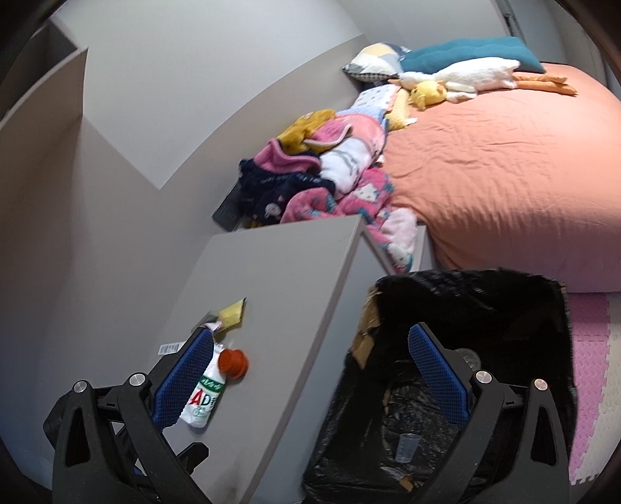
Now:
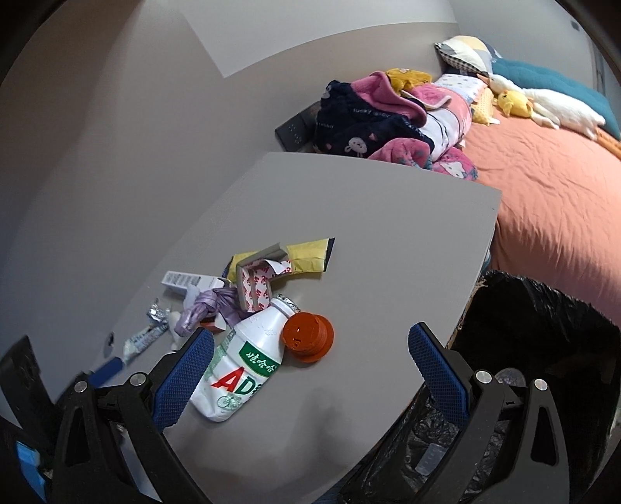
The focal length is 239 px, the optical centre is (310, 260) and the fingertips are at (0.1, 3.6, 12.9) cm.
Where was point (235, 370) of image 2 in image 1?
[198, 391]
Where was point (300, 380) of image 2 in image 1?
[237, 391]
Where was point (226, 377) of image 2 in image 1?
[194, 397]
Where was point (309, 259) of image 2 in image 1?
[232, 316]
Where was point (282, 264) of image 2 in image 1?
[216, 323]
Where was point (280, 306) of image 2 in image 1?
[215, 349]
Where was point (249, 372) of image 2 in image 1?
[206, 391]
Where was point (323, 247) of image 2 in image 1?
[239, 306]
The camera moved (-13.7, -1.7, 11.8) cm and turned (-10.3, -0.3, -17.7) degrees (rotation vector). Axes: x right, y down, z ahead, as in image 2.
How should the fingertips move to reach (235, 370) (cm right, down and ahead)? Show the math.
Same point in image 1: (198, 391)
Lens distortion: too large to triangulate
Depth by eye ≈ 18.7 cm
Right of the camera ≈ -6.7 cm
Down from the camera ≈ 9.7 cm
From the fingertips = (right, down, depth) − fingertips = (-6.7, 9.7, 18.7) − (0.1, 3.6, 12.9) = (-6.8, 6.1, 5.8) cm
If I closed now, would that point be between the fingertips? no
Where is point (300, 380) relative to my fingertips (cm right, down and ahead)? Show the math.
Same point in image 1: (237, 391)
Lens distortion: too large to triangulate
Depth by eye ≈ 19.8 cm
Right of the camera ≈ -1.0 cm
Down from the camera ≈ 10.9 cm
From the fingertips = (right, down, depth) − fingertips = (-1.0, 10.9, 19.8) − (0.1, 3.6, 12.9) = (-1.1, 7.3, 6.9) cm
If I closed now, would that point be between the fingertips? no
